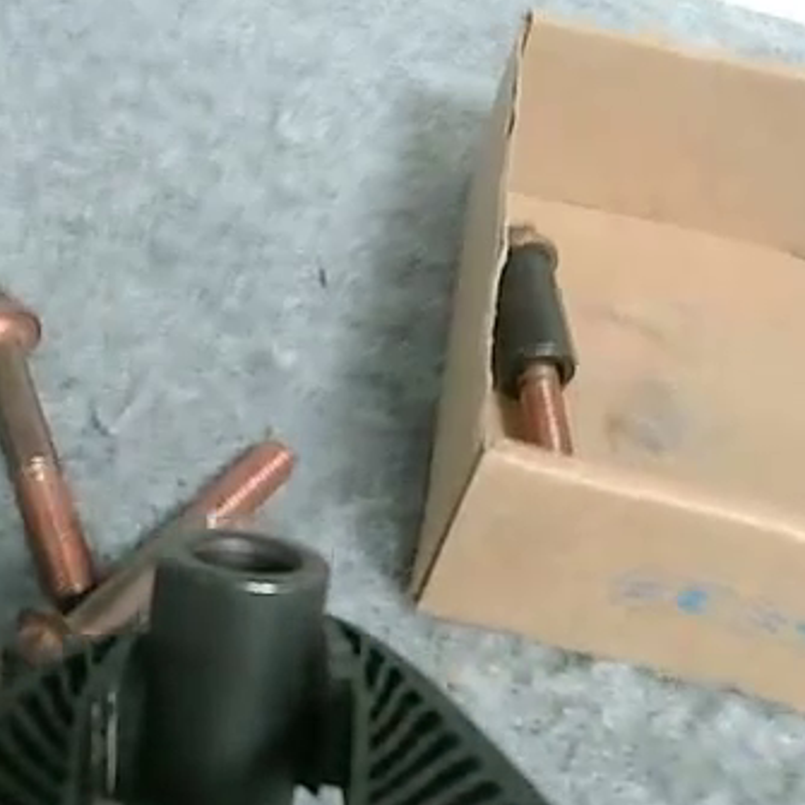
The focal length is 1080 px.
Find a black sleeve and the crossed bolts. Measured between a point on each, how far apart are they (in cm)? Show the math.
Black sleeve: pixel (207, 731), depth: about 11.4 cm
Crossed bolts: pixel (30, 445), depth: about 21.8 cm
Offset in the image plane: about 5.2 cm
Depth offset = 21.8 - 11.4 = 10.4 cm
Straight-line distance = sqrt(offset in the image plane^2 + depth offset^2) = sqrt(5.2^2 + 10.4^2) = 11.6 cm
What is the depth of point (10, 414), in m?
0.222
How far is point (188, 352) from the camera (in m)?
0.251
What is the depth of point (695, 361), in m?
0.272
